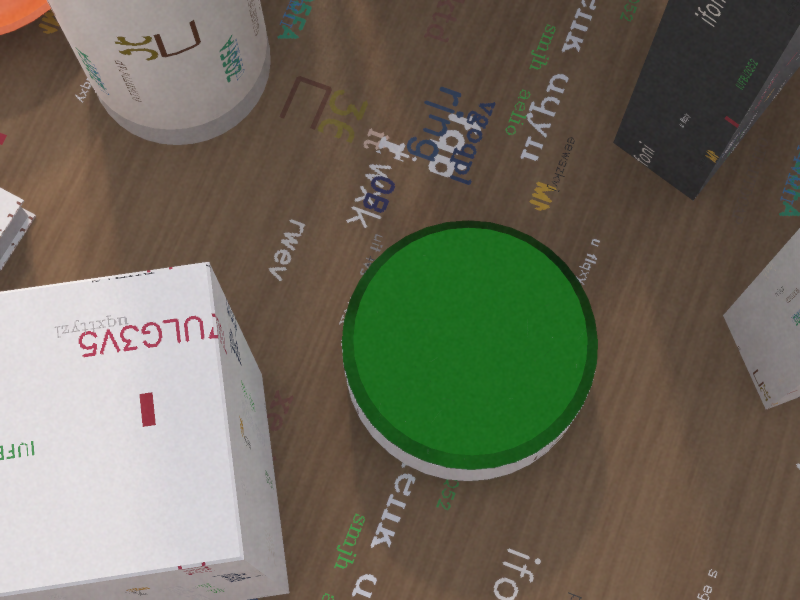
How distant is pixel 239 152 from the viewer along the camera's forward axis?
505 mm

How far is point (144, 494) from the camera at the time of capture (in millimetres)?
335

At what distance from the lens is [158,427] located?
1.115 feet

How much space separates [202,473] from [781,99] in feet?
0.93

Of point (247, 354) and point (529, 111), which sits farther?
point (529, 111)

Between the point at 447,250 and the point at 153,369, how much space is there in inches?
5.62

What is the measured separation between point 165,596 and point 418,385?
0.10 metres

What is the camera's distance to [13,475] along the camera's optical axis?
1.104 feet

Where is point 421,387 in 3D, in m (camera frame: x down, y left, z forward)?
(0.028, -0.007, 0.446)

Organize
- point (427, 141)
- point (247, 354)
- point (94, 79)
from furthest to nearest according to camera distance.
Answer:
point (427, 141), point (94, 79), point (247, 354)

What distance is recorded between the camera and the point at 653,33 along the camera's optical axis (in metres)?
0.52

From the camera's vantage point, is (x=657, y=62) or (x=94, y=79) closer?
(x=657, y=62)

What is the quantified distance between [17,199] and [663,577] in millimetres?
259

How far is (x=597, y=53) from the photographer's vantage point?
20.30 inches

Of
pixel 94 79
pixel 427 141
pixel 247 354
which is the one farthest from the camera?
pixel 427 141

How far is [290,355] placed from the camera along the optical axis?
19.09 inches

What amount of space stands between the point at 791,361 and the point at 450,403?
0.11 meters

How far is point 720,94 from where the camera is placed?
1.388 feet

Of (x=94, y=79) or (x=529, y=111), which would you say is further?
(x=529, y=111)

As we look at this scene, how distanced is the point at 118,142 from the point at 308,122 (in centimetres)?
7.1

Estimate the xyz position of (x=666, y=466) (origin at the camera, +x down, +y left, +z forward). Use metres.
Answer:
(0.058, -0.092, 0.474)

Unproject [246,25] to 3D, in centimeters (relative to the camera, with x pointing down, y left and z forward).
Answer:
(-9.2, 5.1, 45.9)

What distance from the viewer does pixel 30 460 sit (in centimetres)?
33.8
